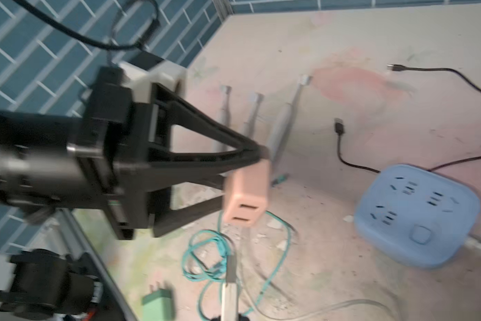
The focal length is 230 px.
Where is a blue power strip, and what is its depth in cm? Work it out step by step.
Pixel: (417, 210)
Edges: (393, 258), (436, 174)
Size in pixels = sqrt((436 - 393)**2 + (258 - 174)**2) = 94 px
Physical size ~ 10.4 cm
Distance = focal length * physical size / size in pixels = 230 * 10.4 / 94 = 25.4 cm
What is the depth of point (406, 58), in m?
0.39
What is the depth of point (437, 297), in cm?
24.2
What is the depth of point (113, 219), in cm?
15.6
